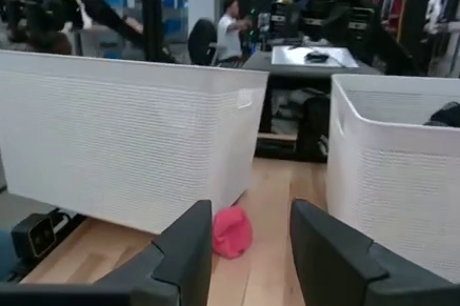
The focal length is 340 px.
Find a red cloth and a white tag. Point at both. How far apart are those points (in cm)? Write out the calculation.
Red cloth: at (234, 233), depth: about 48.1 cm
White tag: at (245, 97), depth: about 48.7 cm
Offset across the image: about 19.4 cm
Depth offset = 48.7 - 48.1 = 0.6 cm
Distance = sqrt(offset across the image^2 + depth offset^2) = sqrt(19.4^2 + 0.6^2) = 19.4 cm
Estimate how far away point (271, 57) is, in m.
1.350
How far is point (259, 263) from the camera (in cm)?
45.9
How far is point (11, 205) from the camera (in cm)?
237.9
